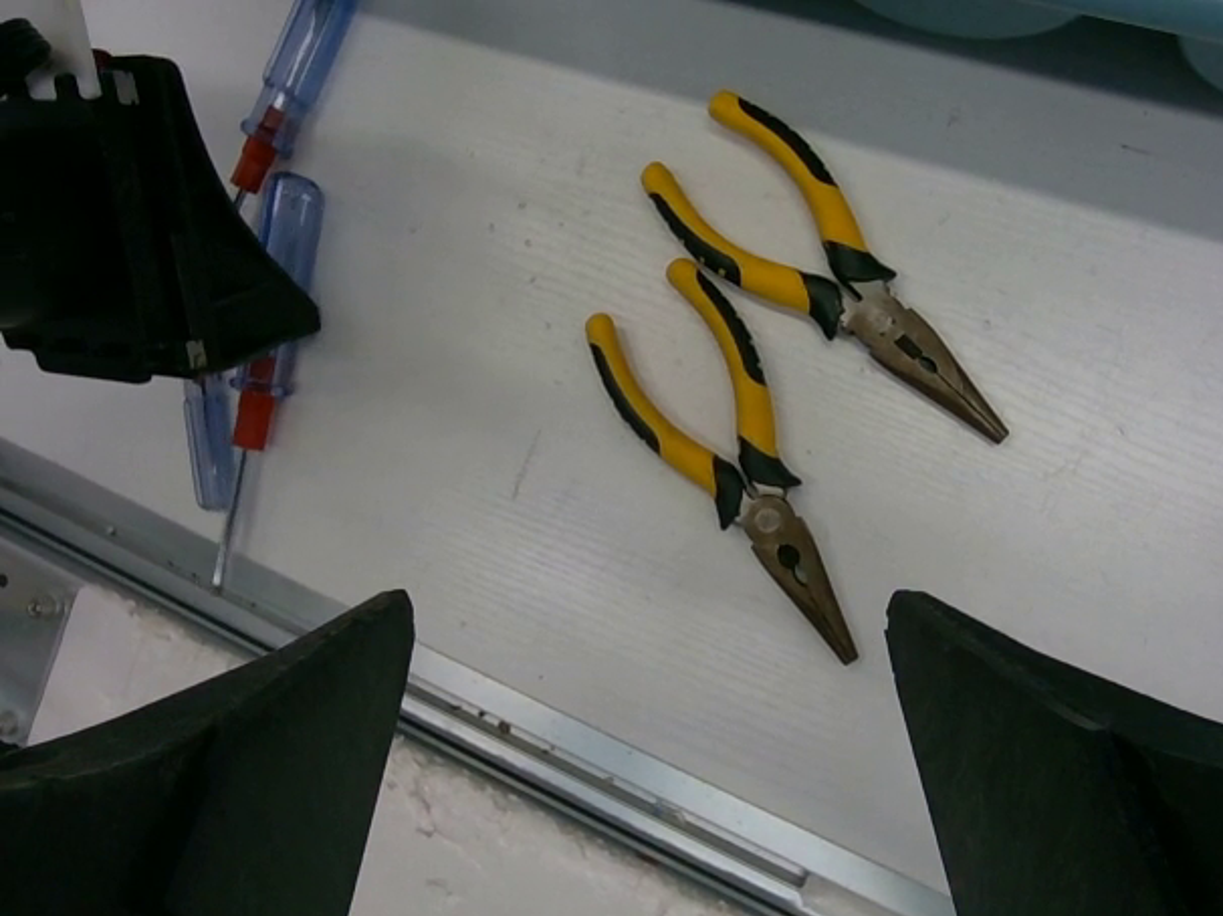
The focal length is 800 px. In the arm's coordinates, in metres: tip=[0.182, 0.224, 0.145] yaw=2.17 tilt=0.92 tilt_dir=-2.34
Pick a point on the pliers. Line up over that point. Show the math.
Pliers: pixel (899, 337)
Where the gripper would land: (753, 573)
Gap right in the picture ≈ 0.055 m
Gap up in the picture ≈ 0.084 m
Picture right, in the arm's axes = (cos(yaw), sin(yaw)) = (cos(2.17), sin(2.17)) = (-0.564, 0.826)
Picture up, in the arm's axes = (-sin(yaw), cos(yaw)) = (-0.826, -0.564)
Move = gap right × picture right + gap up × picture up = 0.055 × (-0.564, 0.826) + 0.084 × (-0.826, -0.564) = (-0.100, -0.002) m
Goal = tip + move = (0.182, 0.224) + (-0.100, -0.002) = (0.082, 0.222) m
Length of the move = √((-0.100)² + (-0.002)²) = 0.100 m
Already lined up (within 0.02 m)? 0.100 ≥ 0.02, so no
